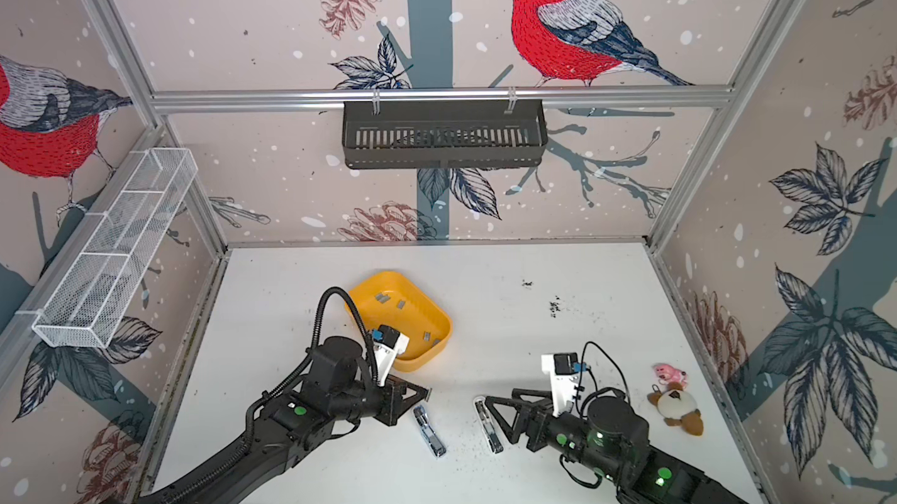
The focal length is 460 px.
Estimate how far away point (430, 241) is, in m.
1.276
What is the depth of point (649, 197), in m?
1.172
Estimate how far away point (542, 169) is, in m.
1.113
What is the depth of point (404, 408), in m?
0.744
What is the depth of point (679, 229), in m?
1.185
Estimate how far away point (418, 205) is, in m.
1.196
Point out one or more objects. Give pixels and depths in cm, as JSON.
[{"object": "black hanging wire basket", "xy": [415, 136], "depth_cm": 107.4}, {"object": "brown plush toy keychain", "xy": [668, 397], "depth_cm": 91.6}]
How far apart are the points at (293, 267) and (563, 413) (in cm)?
78.4
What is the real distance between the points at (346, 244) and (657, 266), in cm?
85.3
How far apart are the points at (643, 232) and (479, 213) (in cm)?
45.9
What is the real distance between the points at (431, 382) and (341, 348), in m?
0.383
